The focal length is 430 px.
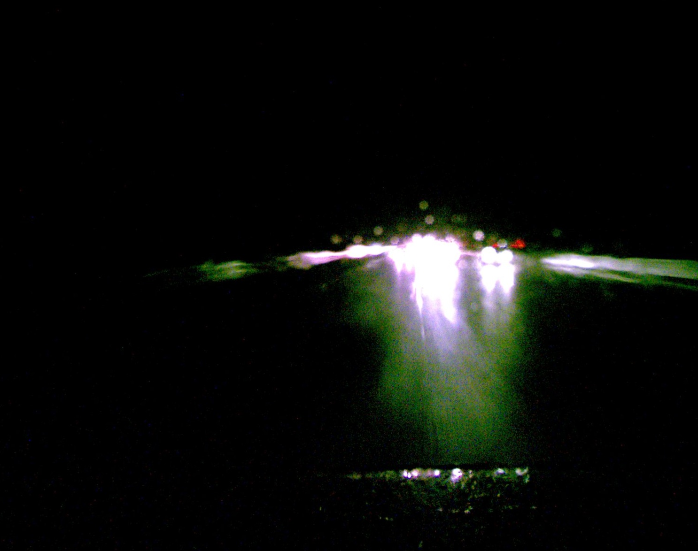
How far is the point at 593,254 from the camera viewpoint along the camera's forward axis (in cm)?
2109

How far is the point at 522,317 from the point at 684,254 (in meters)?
9.43

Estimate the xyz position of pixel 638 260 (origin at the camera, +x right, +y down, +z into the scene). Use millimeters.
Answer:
(11921, -579, 16310)

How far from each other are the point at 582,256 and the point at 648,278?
7.02m

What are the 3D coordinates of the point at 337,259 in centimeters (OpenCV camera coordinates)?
(-103, -143, 3829)

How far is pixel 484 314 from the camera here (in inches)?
387

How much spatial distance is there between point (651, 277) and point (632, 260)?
1595 mm

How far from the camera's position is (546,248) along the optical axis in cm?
2959

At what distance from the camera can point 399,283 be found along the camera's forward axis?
18.4 meters

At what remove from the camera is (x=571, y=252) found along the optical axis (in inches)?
953

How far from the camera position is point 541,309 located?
1015 cm

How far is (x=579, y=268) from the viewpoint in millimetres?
22057

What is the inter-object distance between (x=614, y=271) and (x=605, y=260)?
1.39 metres

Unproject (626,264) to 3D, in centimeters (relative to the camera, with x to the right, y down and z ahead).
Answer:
(1194, -43, 1714)

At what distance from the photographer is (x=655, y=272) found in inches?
590

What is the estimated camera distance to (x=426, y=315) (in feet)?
32.8

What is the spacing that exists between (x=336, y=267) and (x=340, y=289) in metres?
16.1

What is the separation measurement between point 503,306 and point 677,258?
27.6 feet
